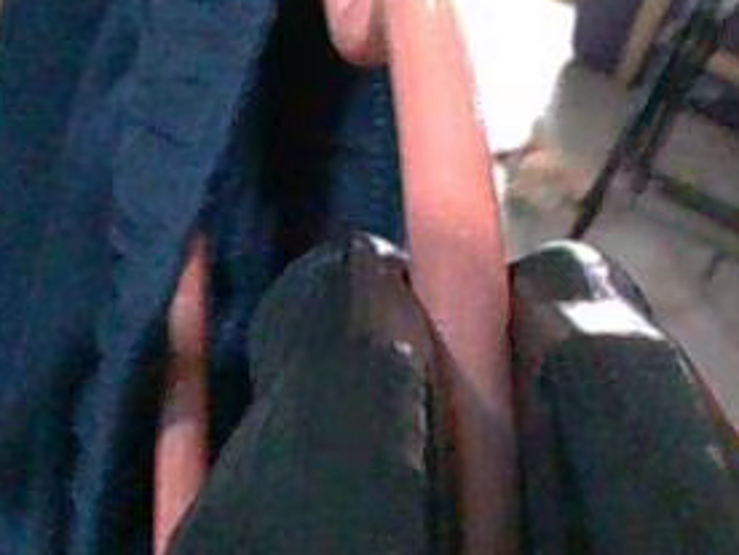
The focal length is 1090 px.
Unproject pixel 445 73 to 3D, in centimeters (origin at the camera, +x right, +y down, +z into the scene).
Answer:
(0.7, -1.7, 9.2)

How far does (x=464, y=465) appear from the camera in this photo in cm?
7.4

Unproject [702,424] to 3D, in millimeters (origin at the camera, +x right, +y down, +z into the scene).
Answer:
(20, 9, 66)

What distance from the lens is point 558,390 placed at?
7.0cm

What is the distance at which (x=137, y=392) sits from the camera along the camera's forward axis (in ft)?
0.43

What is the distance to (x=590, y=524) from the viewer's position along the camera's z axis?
0.201 ft

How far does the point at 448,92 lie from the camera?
0.297 feet

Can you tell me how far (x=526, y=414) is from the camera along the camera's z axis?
7.4 cm

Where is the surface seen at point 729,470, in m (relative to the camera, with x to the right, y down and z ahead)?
(0.021, 0.011, 0.063)

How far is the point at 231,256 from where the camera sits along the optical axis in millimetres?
145

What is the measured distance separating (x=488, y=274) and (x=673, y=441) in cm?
2.2

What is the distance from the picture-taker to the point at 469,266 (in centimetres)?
8.2

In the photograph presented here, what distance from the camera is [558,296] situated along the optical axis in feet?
0.26
